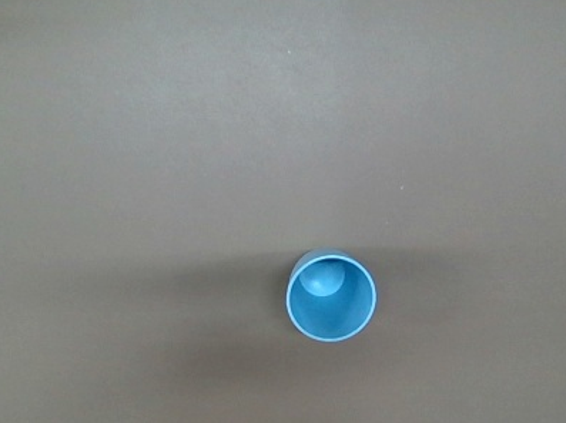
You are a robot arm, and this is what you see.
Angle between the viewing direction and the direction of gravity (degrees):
7 deg
